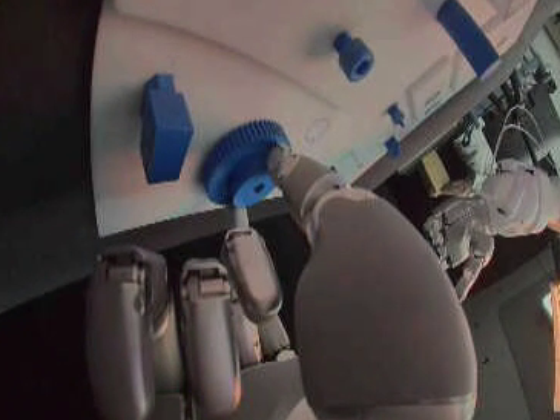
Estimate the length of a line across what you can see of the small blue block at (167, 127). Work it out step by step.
True span ~ 3.0 cm
Endpoints: (167, 74), (167, 181)
Span in pixels = 181 - 74 = 107 px
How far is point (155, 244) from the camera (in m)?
0.163
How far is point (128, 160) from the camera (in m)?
0.073
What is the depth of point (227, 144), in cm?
10.1
